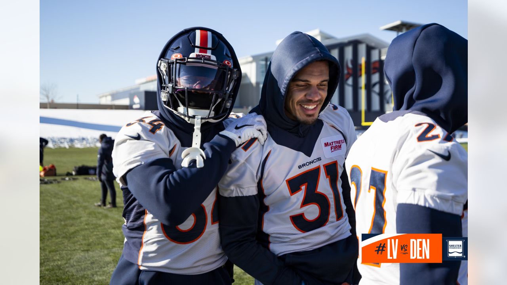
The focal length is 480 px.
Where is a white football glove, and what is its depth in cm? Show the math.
Pixel: (247, 129)
Endpoints: (220, 133), (266, 126)
Span in the image = sqrt((266 - 220)^2 + (133 - 126)^2) = 47 px
True span ≈ 18.2 cm
Distance from the camera = focal length * true span / span in the image = 480 * 18.2 / 47 = 185.9 cm
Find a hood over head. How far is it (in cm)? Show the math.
Pixel: (430, 74)
Endpoints: (413, 29), (452, 132)
Span in the image = sqrt((452 - 413)^2 + (132 - 29)^2) = 110 px
True span ≈ 32.2 cm
Distance from the camera = focal length * true span / span in the image = 480 * 32.2 / 110 = 140.5 cm
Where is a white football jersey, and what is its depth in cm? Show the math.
Pixel: (403, 178)
Endpoints: (360, 283), (430, 119)
Span in the image = sqrt((430 - 360)^2 + (283 - 119)^2) = 178 px
True span ≈ 50.0 cm
Distance from the camera = focal length * true span / span in the image = 480 * 50.0 / 178 = 134.8 cm
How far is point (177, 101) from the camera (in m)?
1.917
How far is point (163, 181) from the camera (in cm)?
163.0
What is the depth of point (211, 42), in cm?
198.0
